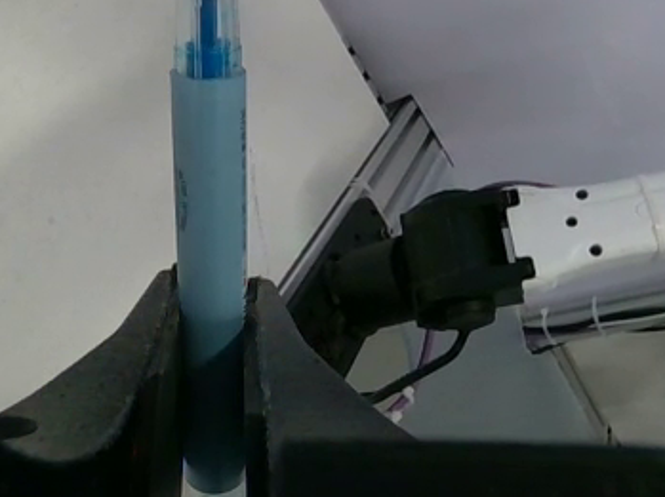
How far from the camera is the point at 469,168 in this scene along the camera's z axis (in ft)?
2.68

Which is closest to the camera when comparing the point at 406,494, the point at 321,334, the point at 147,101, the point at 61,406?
the point at 406,494

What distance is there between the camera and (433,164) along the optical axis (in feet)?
2.60

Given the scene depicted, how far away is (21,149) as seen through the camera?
38.5 centimetres

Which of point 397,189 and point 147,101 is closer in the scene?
point 147,101

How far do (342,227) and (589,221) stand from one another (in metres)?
0.20

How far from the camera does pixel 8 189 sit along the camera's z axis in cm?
37.3

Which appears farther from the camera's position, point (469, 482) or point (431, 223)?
point (431, 223)

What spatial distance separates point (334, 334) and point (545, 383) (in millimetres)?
421

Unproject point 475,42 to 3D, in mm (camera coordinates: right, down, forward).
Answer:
(138, -201, 735)

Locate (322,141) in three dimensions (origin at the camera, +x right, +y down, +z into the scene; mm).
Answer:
(-9, -91, 637)

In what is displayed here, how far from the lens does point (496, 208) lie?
0.49m

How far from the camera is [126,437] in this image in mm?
71

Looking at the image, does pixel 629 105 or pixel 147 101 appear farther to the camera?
pixel 629 105

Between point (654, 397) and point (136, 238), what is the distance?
793 millimetres

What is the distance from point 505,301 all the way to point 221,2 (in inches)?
16.64

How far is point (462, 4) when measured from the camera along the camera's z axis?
0.72 m

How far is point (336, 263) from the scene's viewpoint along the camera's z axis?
565mm

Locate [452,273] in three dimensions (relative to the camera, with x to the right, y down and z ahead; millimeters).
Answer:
(75, 15, 486)

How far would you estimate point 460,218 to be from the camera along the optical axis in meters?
0.49

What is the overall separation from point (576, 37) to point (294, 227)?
13.22 inches

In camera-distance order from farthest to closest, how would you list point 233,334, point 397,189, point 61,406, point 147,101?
point 397,189 > point 147,101 > point 233,334 > point 61,406

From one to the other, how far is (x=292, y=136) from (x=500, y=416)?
1.185 ft
